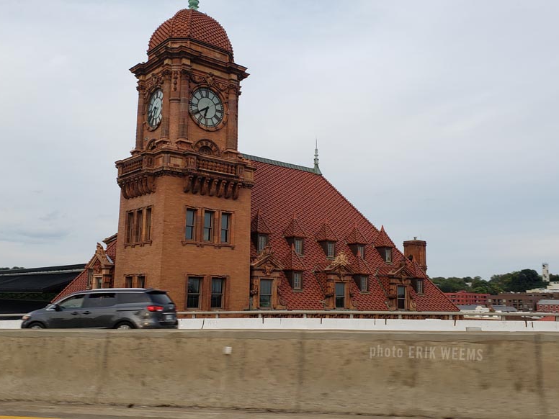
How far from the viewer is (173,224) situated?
109 ft

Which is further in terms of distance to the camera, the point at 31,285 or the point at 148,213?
the point at 31,285

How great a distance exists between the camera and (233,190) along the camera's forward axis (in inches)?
1440

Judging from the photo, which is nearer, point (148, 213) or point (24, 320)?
point (24, 320)

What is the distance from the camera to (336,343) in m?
9.24

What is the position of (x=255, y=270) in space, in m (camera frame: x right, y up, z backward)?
(-1.73, -4.37, -37.06)

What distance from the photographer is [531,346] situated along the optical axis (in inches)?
330

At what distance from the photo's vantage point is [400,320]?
2853cm

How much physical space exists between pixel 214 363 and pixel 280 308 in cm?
2811

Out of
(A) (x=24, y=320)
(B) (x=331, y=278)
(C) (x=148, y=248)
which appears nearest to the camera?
(A) (x=24, y=320)

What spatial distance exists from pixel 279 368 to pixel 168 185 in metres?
25.4

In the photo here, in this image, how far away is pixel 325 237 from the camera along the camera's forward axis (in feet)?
144

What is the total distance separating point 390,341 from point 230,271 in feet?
89.0

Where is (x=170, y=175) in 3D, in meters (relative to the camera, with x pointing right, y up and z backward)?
(-7.06, 2.21, -33.48)

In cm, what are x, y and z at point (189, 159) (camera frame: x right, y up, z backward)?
(-594, 329, -3396)

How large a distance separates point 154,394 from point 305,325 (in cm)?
1945

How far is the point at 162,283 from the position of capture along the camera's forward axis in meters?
31.9

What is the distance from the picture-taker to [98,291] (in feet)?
58.4

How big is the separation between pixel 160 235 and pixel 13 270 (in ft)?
124

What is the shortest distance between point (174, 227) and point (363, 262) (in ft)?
61.2

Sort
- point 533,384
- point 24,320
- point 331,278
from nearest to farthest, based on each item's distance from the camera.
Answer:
point 533,384 → point 24,320 → point 331,278

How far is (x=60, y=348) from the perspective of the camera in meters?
10.5

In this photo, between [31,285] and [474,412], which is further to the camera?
[31,285]
